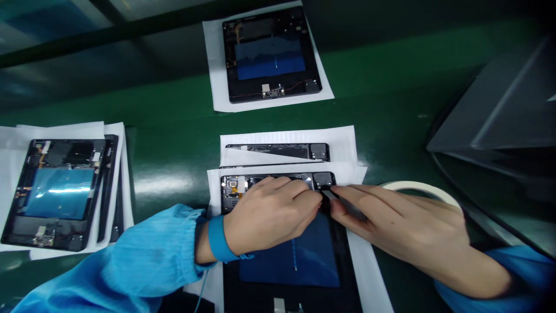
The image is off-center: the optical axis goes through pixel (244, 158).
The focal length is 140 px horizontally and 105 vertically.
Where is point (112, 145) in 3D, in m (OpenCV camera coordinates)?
(-0.238, -0.032, 0.253)

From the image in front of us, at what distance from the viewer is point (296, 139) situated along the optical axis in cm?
21.9

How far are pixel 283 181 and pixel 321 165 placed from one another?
6.9cm

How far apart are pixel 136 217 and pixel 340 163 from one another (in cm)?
34.6

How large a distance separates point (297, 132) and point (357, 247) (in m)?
0.206

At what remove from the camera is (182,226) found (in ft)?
0.540

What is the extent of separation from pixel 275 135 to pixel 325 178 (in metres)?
0.110

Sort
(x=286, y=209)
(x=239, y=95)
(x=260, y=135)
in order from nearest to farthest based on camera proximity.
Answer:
(x=286, y=209)
(x=260, y=135)
(x=239, y=95)

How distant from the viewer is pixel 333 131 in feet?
0.672

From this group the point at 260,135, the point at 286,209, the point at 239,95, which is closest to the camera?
the point at 286,209

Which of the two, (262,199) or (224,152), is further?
(224,152)

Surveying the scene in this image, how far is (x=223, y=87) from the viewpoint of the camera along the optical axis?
259 mm

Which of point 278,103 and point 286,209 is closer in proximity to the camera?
point 286,209

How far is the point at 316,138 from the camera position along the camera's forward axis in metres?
0.212

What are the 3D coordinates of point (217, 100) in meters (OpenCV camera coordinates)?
(-0.049, -0.141, 0.257)

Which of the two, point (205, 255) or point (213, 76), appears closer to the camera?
point (205, 255)

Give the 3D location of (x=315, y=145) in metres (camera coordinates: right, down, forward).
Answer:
(0.108, -0.027, 0.211)

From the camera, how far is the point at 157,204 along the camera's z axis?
0.238 m

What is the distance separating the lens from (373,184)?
0.203 meters

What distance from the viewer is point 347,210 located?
6.16 inches

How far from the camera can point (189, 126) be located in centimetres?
25.9

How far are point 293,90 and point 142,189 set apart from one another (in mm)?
347

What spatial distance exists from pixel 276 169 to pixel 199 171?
0.126 m
